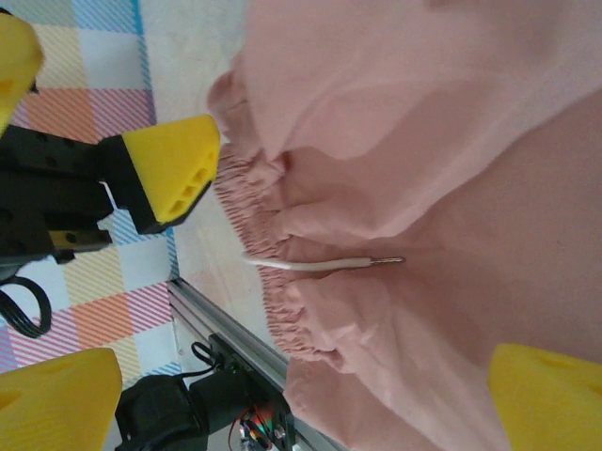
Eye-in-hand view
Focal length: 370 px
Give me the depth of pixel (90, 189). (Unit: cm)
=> 20.6cm
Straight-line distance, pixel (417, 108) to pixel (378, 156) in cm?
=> 2.9cm
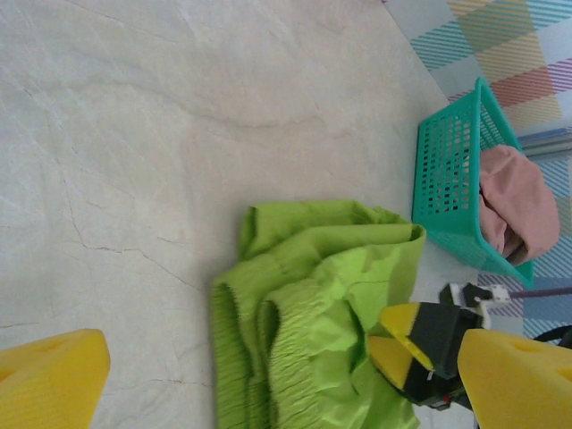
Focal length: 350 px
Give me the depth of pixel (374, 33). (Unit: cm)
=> 51.1cm
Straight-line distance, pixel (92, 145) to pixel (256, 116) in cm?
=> 15.3cm
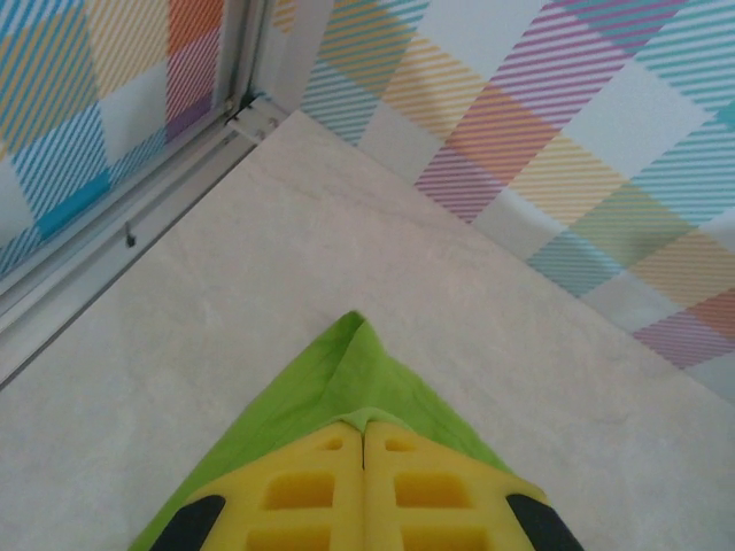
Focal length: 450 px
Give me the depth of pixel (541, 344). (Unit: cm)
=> 52.9cm
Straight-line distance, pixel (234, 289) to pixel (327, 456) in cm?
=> 36.5cm
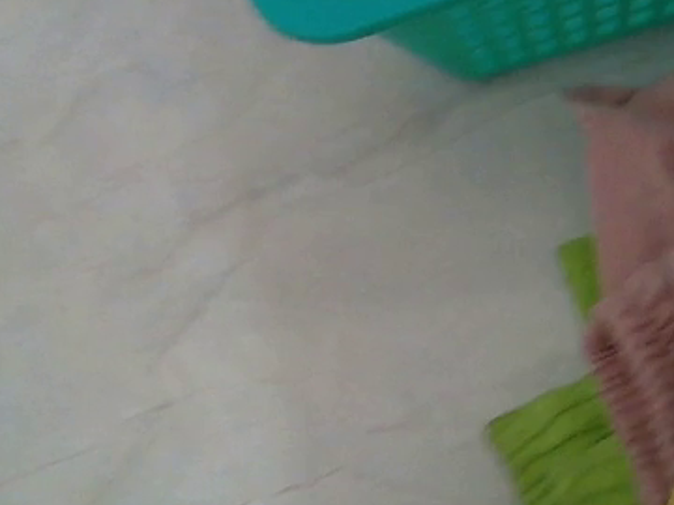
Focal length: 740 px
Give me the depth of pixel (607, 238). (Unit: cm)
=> 20.5cm
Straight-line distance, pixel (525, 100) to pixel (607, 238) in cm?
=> 9.5cm
